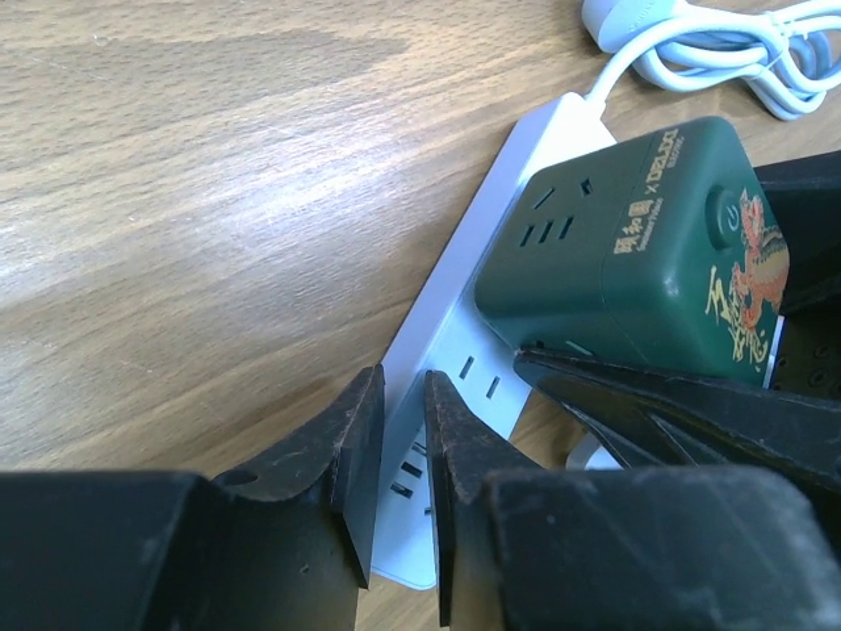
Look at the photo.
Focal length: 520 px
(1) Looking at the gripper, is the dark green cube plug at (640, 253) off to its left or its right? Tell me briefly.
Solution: The answer is right.
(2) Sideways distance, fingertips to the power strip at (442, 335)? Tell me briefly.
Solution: That's 11 mm to the right.
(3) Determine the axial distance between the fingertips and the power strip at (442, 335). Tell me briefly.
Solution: Estimated 12 mm.
